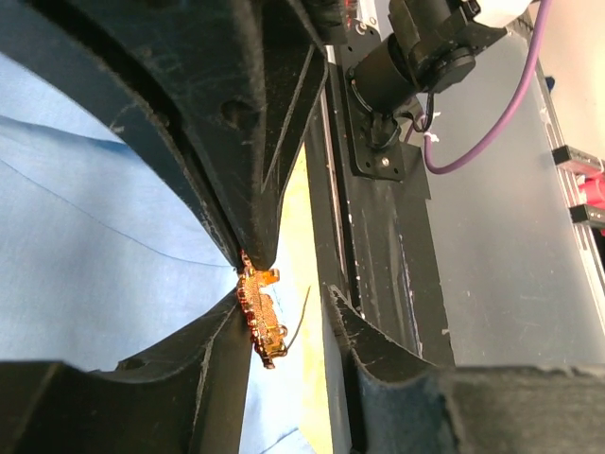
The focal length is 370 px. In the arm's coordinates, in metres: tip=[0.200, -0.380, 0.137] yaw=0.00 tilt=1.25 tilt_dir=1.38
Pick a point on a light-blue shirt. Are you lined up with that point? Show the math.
Light-blue shirt: at (95, 246)
Where the gripper would land if lowered vertically: (201, 321)
Gap right in the image ≈ -0.070 m
Gap up in the image ≈ 0.039 m
Image right, in the arm's axes = (cos(yaw), sin(yaw)) = (cos(0.00), sin(0.00)) = (1.000, 0.000)
Image up, in the arm's axes = (-sin(yaw), cos(yaw)) = (0.000, 1.000)
Move = gap right × image right + gap up × image up = -0.070 × (1.000, 0.000) + 0.039 × (0.000, 1.000) = (-0.070, 0.039) m
Goal = tip + move = (0.200, -0.380) + (-0.070, 0.039) = (0.130, -0.341) m
Length of the move = √((-0.070)² + 0.039²) = 0.080 m
Lined up (within 0.02 m)? 0.080 ≥ 0.02, so no
